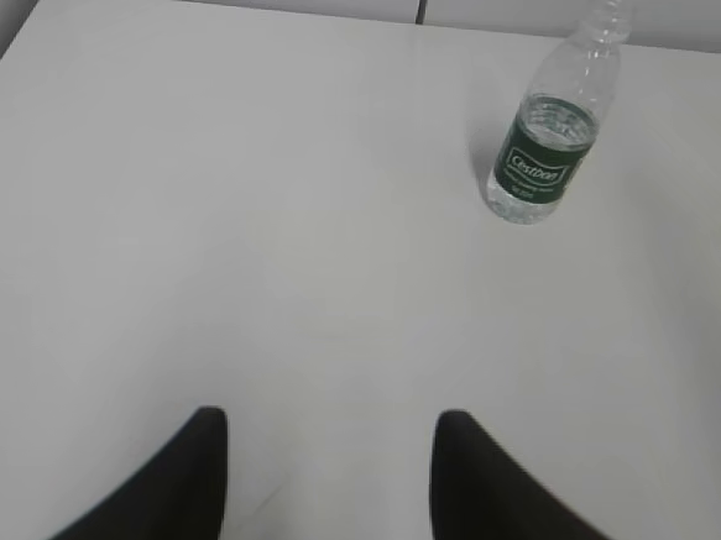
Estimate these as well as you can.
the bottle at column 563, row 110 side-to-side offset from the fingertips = 15.8 centimeters to the right
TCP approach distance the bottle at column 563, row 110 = 33.1 centimeters
